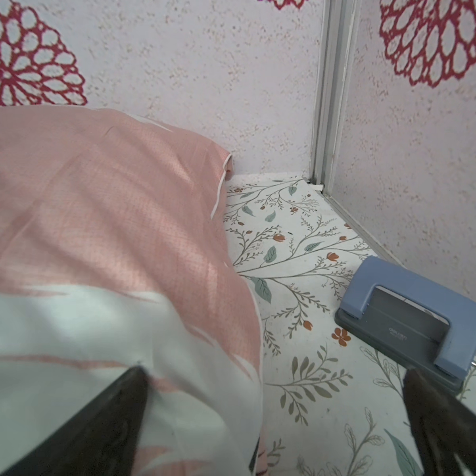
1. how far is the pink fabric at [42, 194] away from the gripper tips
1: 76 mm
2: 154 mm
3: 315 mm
2: 154 mm
